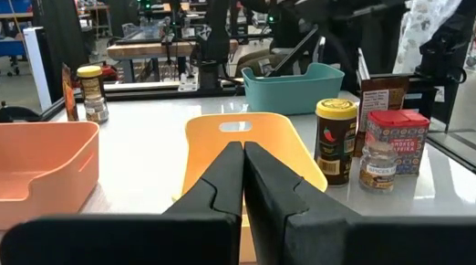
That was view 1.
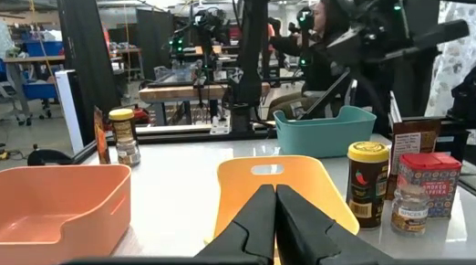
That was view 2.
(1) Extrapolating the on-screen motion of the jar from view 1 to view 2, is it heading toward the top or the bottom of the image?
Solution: The bottom
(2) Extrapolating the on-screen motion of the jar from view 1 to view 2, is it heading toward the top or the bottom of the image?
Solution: The bottom
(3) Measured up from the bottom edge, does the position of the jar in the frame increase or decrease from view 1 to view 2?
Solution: Decrease
